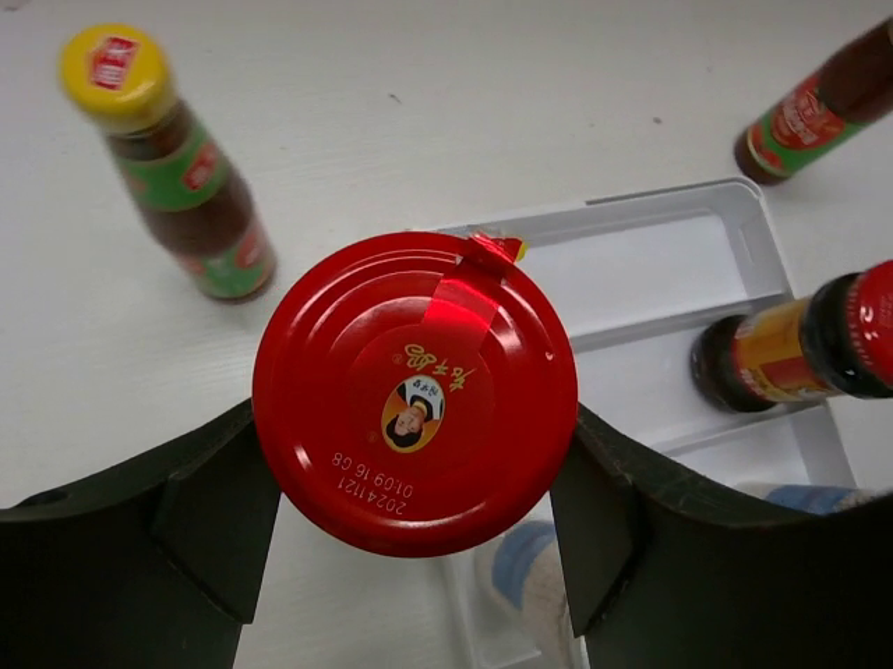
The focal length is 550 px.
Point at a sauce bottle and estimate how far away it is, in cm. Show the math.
Position in the image: (190, 195)
Endpoints: (128, 188), (209, 136)
Apparent size = √((209 - 128)² + (188 - 136)²) = 96 px
Real size ≈ 3.8 cm
Depth = focal length × real size / apparent size = 550 × 3.8 / 96 = 21.8 cm
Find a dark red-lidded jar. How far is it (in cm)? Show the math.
Position in the image: (416, 377)
Endpoints: (343, 249), (487, 539)
Apparent size = √((487 - 343)² + (539 - 249)²) = 324 px
Real size ≈ 6.5 cm
Depth = focal length × real size / apparent size = 550 × 6.5 / 324 = 11.0 cm
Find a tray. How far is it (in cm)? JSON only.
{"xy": [636, 271], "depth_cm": 38.7}
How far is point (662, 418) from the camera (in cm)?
36.6
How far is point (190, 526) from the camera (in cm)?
9.1
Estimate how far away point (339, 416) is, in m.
0.107
